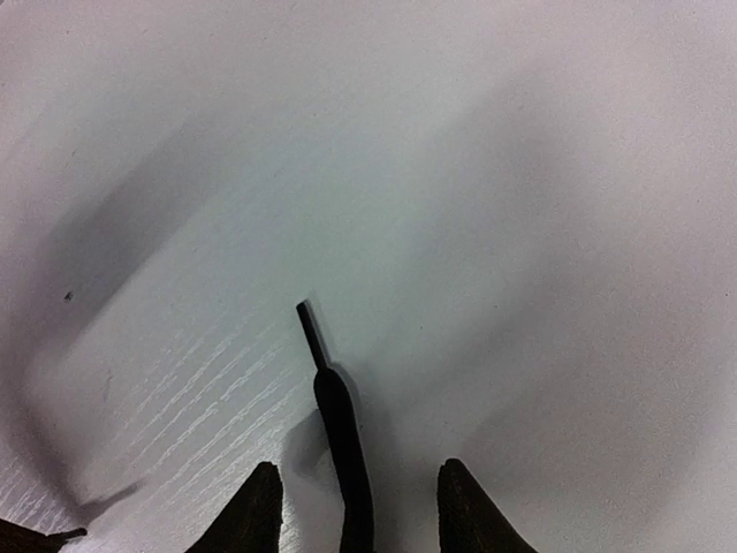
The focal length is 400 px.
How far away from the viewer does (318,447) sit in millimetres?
102

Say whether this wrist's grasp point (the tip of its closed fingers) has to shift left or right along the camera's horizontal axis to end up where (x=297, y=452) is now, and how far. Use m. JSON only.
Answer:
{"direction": "left", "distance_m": 0.020}

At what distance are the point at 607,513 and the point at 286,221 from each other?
0.132m

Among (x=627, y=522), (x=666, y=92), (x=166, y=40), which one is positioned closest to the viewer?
(x=627, y=522)

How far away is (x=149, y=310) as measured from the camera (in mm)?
115

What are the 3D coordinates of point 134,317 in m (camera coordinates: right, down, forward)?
(-0.074, 0.013, 0.115)

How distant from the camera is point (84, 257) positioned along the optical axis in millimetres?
122

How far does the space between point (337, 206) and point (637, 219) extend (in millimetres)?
94

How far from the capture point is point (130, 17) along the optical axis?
0.147 m

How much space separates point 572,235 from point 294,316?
8.4 centimetres

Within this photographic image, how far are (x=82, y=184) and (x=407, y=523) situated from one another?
165mm

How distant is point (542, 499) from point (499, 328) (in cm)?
5.2

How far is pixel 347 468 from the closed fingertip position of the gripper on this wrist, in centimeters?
0.7

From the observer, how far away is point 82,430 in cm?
11.0

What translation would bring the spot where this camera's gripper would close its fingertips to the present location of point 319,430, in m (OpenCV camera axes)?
(-0.013, -0.010, 0.009)

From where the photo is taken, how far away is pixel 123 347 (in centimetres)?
11.3

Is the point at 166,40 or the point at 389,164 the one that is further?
the point at 166,40

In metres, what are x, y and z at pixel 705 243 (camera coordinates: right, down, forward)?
(0.116, -0.011, 0.098)

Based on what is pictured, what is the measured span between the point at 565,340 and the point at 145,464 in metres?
0.134

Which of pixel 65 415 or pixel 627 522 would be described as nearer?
pixel 627 522

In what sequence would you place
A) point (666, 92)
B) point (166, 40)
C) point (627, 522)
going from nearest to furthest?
point (627, 522) < point (666, 92) < point (166, 40)

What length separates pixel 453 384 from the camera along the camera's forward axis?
0.101 m

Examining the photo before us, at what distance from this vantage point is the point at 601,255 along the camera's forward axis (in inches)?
4.04

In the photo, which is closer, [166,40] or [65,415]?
[65,415]

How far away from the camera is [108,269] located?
0.392 feet

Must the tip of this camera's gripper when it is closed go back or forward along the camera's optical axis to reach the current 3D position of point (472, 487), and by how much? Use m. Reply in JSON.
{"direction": "back", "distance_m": 0.018}

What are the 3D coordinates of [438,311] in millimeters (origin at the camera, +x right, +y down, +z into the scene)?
(21, 9, 105)
